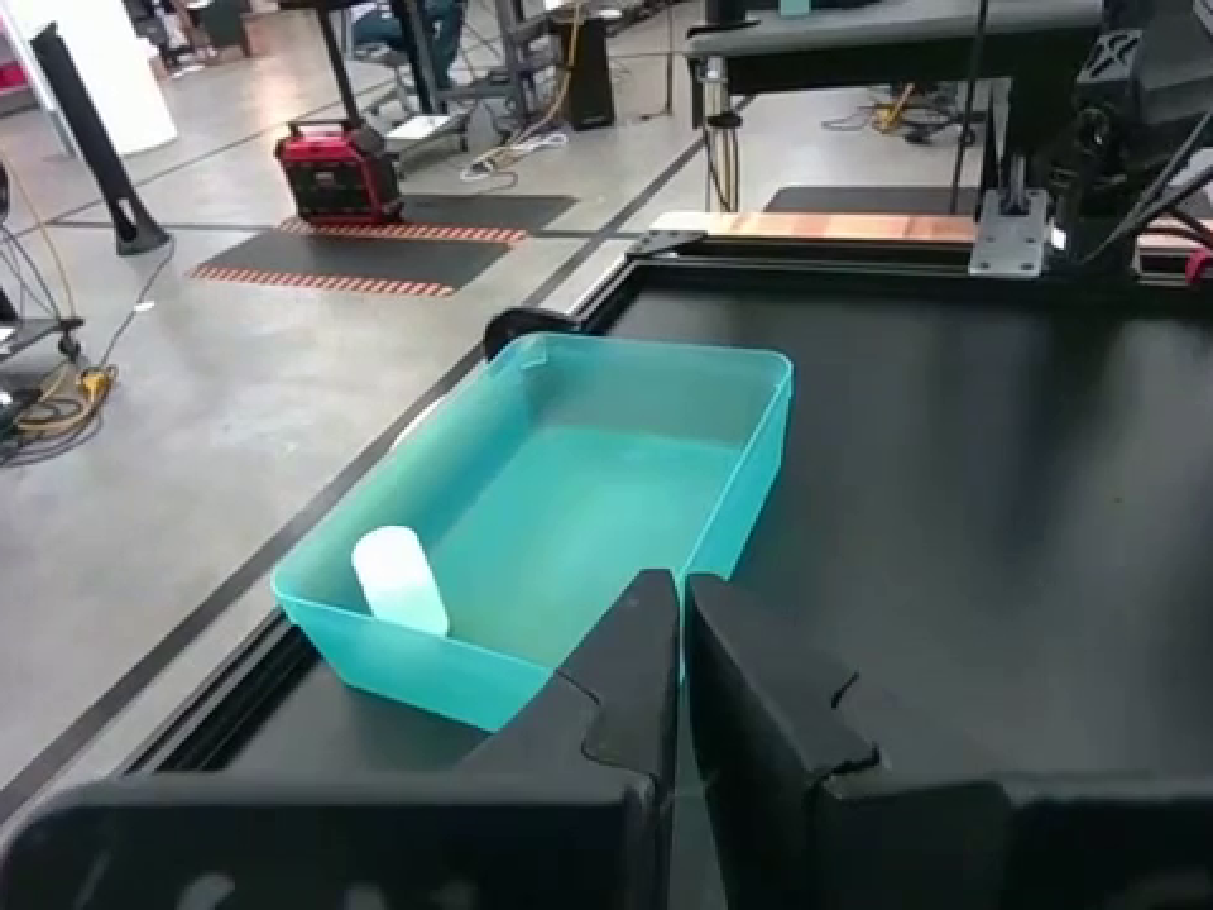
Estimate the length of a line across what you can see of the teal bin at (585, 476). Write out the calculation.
Physical size ≈ 28.1 cm
Edges: (358, 686), (745, 349)
Apparent size = √((745 - 358)² + (686 - 349)²) = 513 px
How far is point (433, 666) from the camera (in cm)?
35.0
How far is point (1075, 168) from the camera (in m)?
0.561
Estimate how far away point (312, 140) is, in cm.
343.6
